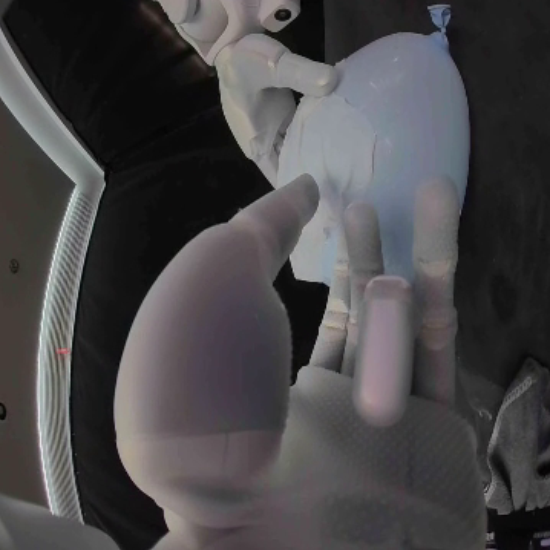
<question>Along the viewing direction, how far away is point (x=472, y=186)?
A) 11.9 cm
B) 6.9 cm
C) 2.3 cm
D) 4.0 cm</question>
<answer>A</answer>
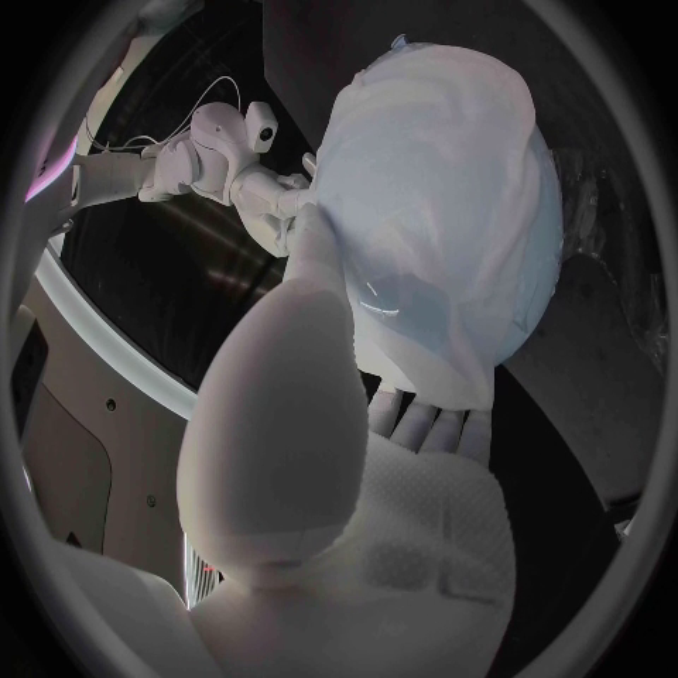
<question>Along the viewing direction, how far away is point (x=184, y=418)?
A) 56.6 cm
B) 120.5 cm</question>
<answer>B</answer>
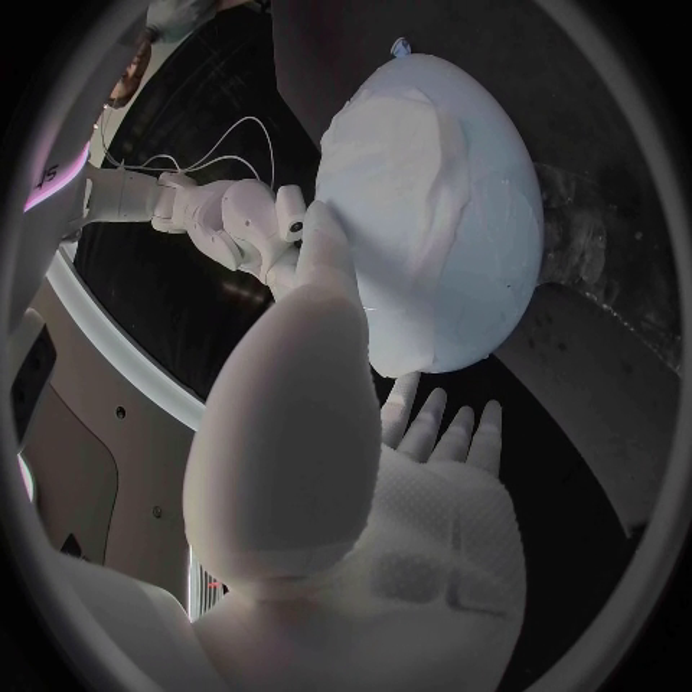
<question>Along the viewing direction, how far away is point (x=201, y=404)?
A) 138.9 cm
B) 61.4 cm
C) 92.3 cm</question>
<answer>A</answer>
